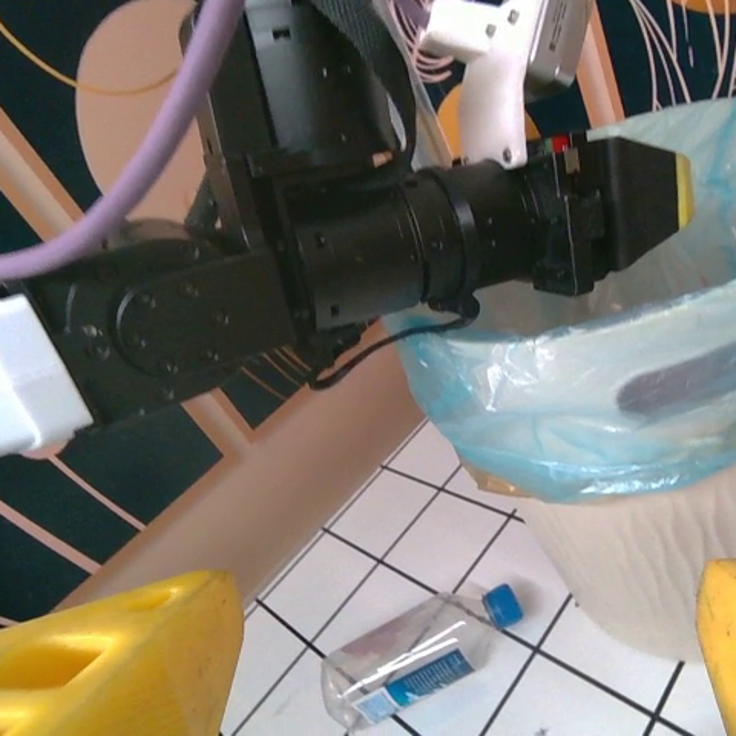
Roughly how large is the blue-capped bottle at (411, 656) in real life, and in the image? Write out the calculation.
Actual span ≈ 16.5 cm
Endpoints: (323, 705), (517, 599)
Span in the image = √((517 − 323)² + (705 − 599)²) = 221 px
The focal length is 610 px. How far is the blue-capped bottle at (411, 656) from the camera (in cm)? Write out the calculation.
Distance from the camera = focal length × actual span ÷ span in the image = 610 × 16.5 ÷ 221 = 45.5 cm
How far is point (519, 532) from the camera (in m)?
0.567
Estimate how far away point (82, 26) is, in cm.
53.2
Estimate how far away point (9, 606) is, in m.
0.551
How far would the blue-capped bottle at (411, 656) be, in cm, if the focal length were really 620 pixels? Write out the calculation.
Distance from the camera = focal length × actual span ÷ span in the image = 620 × 16.5 ÷ 221 = 46.3 cm
